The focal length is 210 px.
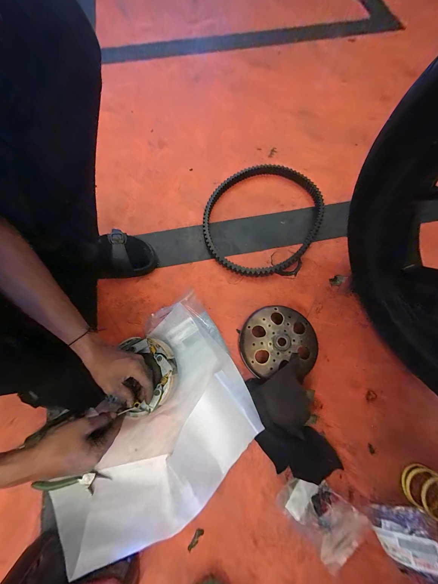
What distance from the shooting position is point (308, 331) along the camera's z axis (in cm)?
43.1

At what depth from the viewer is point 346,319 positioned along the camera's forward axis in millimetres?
479

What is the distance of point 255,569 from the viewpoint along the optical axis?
1.150ft

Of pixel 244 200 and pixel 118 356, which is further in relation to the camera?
pixel 244 200

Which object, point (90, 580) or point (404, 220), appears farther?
point (404, 220)

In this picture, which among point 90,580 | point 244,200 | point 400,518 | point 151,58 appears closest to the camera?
point 90,580

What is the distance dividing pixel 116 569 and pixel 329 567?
1.100 feet

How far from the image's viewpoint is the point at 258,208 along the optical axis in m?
0.572

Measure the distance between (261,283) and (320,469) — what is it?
14.12 inches

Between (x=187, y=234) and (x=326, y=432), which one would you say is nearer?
(x=326, y=432)

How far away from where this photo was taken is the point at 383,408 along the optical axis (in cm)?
42.2

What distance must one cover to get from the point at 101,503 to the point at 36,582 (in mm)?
101

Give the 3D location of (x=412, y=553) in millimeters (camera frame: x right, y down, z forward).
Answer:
(288, 390, 318)

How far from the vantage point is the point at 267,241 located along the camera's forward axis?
0.543m

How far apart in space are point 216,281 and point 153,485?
40.5 cm

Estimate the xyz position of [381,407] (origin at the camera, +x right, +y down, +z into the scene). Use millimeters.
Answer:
(322, 228, 423)

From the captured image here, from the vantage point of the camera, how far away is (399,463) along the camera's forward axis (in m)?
0.394

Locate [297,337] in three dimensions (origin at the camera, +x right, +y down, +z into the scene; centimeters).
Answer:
(15.4, 8.8, 41.9)

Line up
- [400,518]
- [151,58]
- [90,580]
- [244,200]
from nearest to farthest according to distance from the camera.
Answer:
[90,580] < [400,518] < [244,200] < [151,58]

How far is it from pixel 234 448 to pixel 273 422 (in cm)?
8.3

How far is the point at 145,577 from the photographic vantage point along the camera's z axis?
1.109 ft

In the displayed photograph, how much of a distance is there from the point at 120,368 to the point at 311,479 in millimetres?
379

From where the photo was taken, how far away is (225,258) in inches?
19.83
